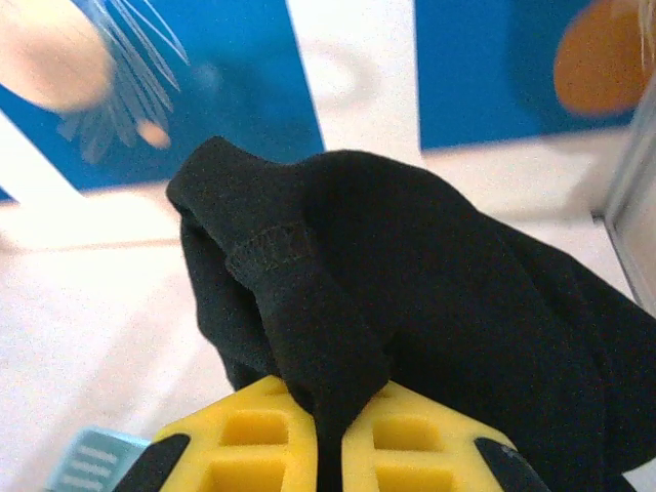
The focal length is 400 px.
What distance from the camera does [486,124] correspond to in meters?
0.497

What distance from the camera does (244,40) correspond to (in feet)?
1.425

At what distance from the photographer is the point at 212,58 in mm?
454

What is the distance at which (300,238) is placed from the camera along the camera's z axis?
0.249ft

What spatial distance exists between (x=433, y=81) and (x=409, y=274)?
0.408 metres

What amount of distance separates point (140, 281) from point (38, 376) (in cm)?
19.7

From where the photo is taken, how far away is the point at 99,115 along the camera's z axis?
525mm

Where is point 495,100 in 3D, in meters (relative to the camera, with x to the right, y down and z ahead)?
(0.200, -0.171, 0.471)

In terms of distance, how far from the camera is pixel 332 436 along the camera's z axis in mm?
66

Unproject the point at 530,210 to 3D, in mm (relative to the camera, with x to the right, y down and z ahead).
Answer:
(309, -53, 605)

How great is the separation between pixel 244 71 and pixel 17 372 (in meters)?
0.567

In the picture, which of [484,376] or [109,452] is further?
[109,452]

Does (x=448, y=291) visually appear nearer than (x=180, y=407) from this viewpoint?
Yes

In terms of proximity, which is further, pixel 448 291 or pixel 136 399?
pixel 136 399

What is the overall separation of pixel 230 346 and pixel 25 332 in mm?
750

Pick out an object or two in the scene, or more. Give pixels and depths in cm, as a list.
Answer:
- black t-shirt (411, 267): 11.3 cm

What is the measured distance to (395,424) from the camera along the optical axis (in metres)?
0.071

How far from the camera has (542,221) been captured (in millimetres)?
587
